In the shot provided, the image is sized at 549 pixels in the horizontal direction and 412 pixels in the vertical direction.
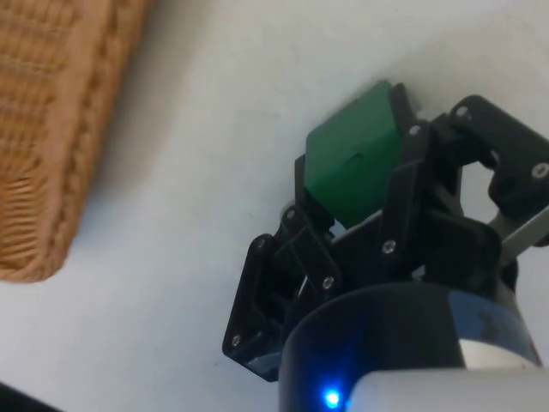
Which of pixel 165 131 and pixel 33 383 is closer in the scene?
pixel 165 131

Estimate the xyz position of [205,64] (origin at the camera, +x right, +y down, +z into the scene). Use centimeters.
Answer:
(-3.6, -7.8, 27.0)

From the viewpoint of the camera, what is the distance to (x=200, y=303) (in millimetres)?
391

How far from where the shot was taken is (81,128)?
0.230 meters

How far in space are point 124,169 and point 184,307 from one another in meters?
0.127

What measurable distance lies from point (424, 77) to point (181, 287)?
222 mm

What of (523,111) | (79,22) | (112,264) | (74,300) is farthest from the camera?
(74,300)

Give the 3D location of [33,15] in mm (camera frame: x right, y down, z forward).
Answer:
(-114, -94, 247)

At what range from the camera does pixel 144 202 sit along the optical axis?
33.3cm

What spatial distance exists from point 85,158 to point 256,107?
9.3 centimetres

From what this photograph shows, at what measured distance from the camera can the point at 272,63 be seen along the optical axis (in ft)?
0.872

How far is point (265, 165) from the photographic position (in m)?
0.306

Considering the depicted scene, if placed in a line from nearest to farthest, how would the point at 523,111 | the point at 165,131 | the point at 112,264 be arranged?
the point at 523,111
the point at 165,131
the point at 112,264

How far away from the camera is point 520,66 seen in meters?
0.256

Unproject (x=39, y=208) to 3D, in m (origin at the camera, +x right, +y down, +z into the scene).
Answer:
(-0.138, -0.004, 0.308)

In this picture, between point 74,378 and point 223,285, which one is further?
point 74,378

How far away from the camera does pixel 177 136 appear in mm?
298

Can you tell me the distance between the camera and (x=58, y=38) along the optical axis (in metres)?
0.254

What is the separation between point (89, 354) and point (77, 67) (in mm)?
293

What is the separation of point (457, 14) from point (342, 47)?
0.054 metres

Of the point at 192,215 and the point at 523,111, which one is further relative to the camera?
the point at 192,215

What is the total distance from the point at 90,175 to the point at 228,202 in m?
0.096

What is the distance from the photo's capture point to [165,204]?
0.332 meters
